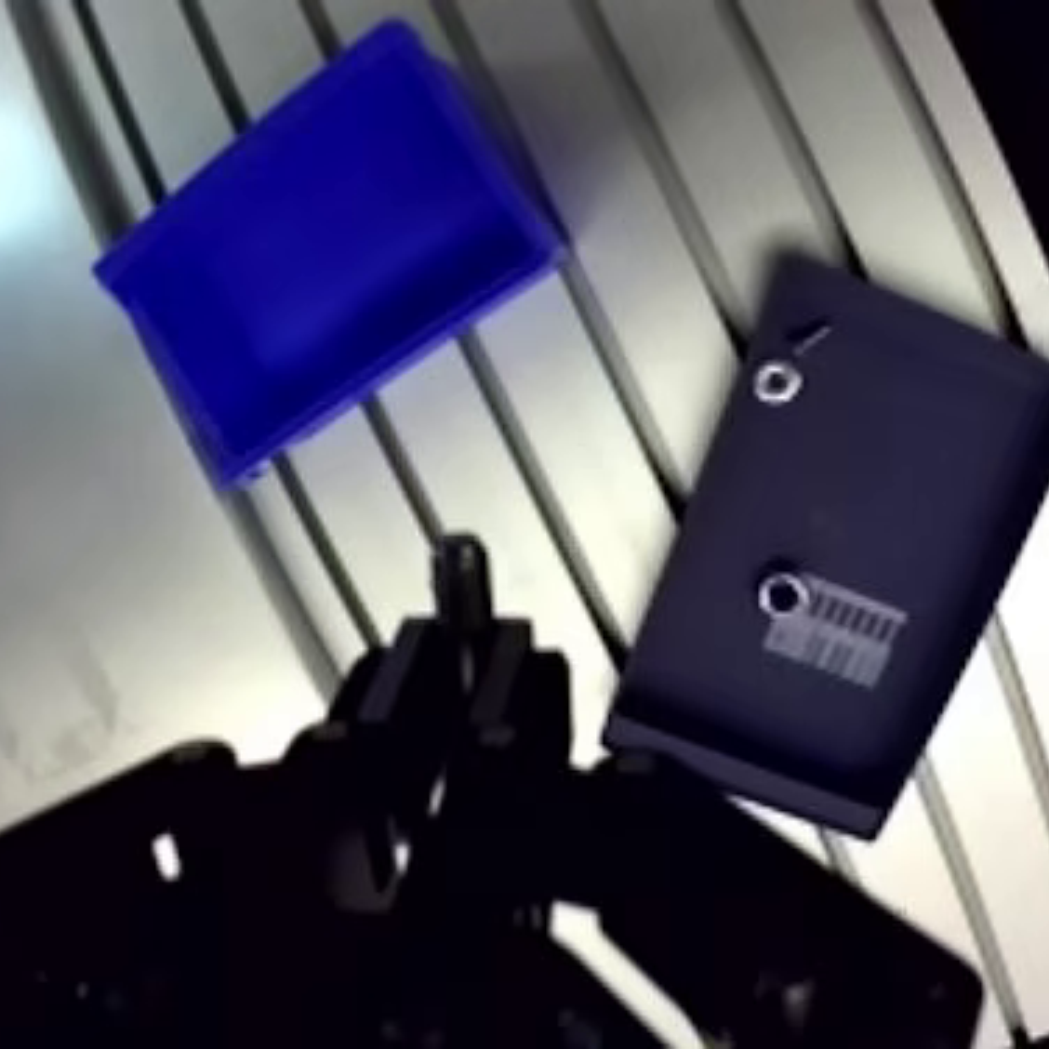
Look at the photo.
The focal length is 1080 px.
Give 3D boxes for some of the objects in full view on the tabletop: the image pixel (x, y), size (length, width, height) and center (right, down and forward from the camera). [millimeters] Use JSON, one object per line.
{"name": "blue plastic bin", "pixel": [366, 219], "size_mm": [167, 114, 66], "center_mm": [-81, -101, 393]}

